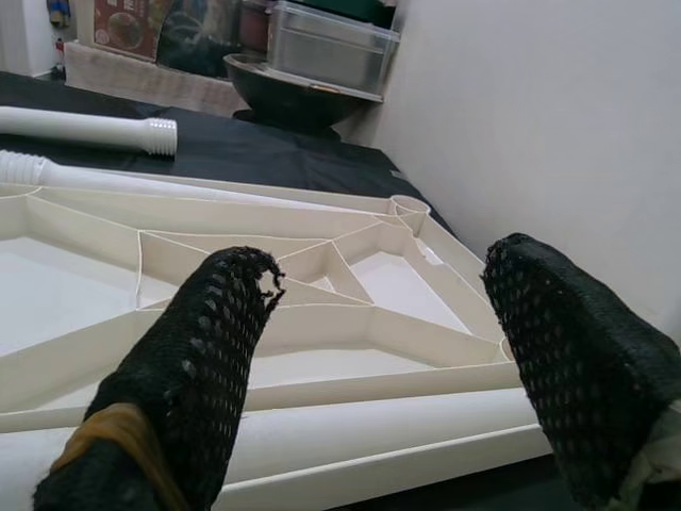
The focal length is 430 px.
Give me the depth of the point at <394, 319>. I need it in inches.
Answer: 12.8 inches
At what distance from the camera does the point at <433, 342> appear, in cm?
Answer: 32.0 centimetres
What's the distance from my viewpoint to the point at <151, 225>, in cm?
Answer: 39.5 centimetres
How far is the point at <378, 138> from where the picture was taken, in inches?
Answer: 37.5 inches
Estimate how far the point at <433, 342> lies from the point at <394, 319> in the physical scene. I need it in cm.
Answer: 3.3 centimetres
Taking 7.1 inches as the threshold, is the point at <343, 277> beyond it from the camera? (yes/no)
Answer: yes
